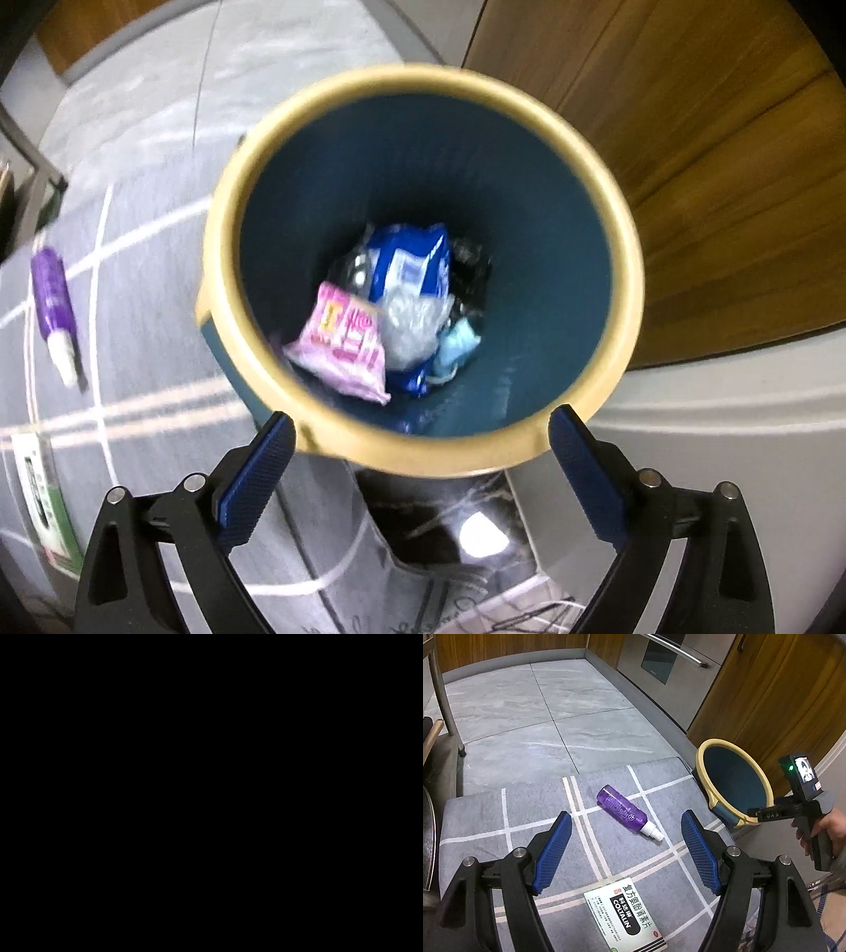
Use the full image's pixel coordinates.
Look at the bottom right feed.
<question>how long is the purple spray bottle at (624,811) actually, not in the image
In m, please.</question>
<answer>0.128 m.</answer>
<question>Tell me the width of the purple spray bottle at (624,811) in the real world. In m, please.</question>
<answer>0.038 m.</answer>
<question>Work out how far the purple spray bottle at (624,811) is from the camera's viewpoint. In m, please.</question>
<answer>0.291 m.</answer>
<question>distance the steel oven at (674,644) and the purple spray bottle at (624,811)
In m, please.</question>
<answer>0.695 m.</answer>
